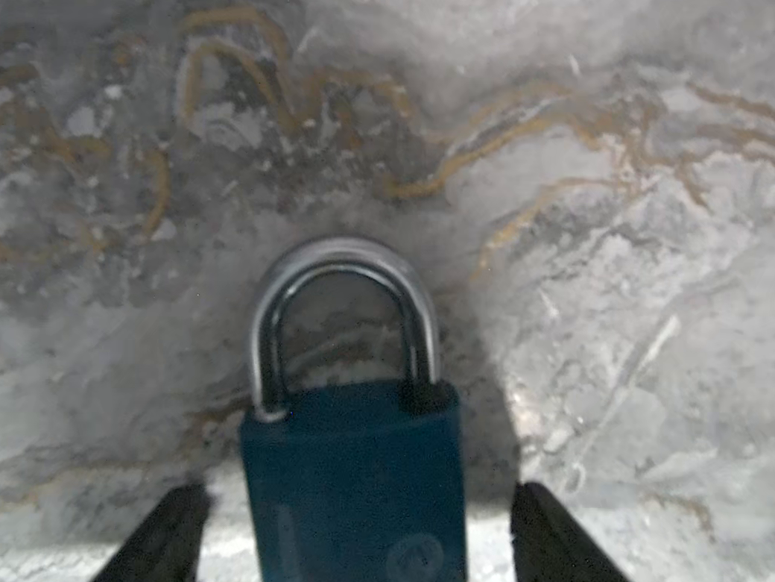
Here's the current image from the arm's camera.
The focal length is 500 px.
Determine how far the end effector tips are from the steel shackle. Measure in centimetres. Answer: 4.9 cm
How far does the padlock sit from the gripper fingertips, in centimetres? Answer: 2.3 cm
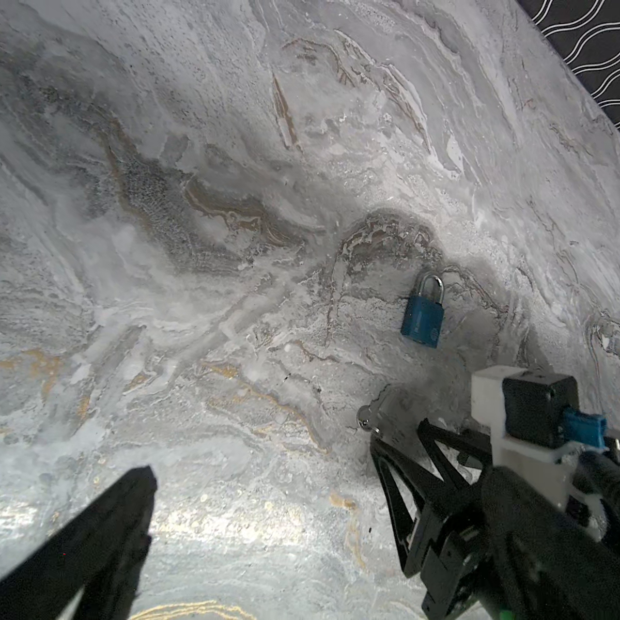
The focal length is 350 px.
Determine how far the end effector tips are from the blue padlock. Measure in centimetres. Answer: 22.8 cm
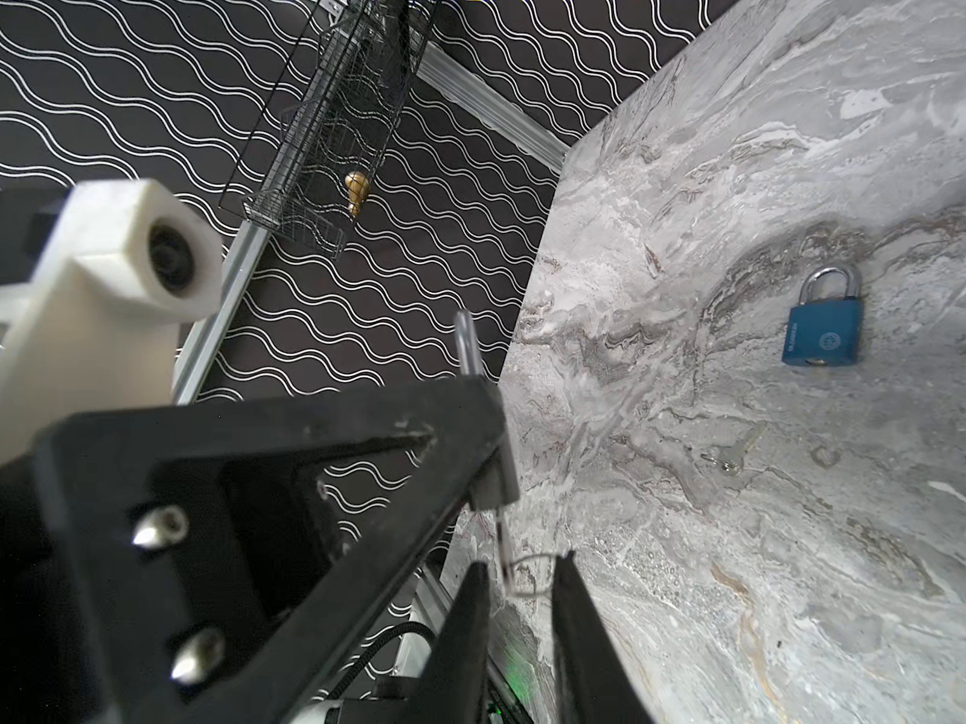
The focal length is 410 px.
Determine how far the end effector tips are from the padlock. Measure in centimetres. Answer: 23.5 cm
